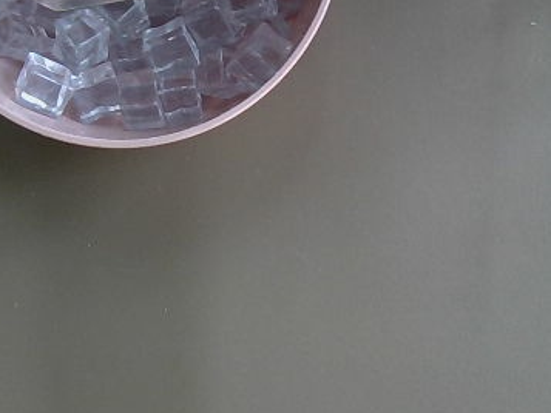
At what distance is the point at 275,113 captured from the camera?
417mm

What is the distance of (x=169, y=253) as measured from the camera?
414mm

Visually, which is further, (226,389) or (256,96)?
(226,389)

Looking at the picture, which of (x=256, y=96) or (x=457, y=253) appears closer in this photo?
(x=256, y=96)

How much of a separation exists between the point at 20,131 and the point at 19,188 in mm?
33

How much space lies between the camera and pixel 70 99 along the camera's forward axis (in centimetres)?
35.7

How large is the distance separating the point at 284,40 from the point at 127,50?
0.08 metres

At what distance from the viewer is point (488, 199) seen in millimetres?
413

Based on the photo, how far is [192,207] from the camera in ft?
1.36

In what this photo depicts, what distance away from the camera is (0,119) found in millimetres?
418

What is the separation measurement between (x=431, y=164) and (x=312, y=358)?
0.13 metres

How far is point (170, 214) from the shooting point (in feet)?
1.36

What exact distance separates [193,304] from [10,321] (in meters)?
0.11

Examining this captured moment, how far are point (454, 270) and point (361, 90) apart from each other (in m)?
0.12

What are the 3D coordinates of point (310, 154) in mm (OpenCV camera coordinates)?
(21, -30, 415)

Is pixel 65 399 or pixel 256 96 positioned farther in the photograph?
pixel 65 399

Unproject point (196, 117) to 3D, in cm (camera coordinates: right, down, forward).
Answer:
(-3.9, -4.4, 35.3)

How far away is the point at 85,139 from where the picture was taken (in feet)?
1.06

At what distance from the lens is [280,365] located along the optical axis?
0.41m

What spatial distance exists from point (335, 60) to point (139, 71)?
4.67 inches

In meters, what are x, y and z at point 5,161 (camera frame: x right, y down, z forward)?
(-0.158, -0.027, 0.417)
